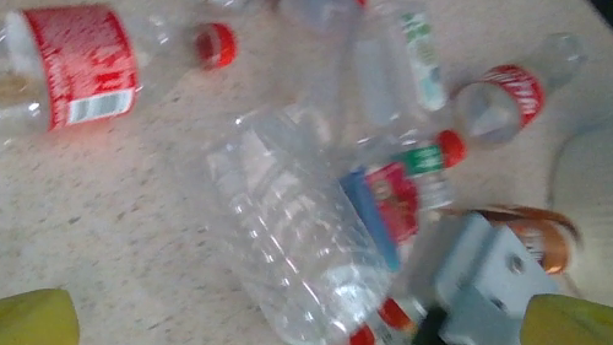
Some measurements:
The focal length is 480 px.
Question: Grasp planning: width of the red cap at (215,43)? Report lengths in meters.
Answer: 0.026 m

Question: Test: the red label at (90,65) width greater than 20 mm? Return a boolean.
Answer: True

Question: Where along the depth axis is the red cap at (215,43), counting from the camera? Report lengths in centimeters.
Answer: 30.7 cm

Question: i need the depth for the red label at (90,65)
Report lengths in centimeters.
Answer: 23.4 cm

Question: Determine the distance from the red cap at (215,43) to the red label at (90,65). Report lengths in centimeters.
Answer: 9.2 cm

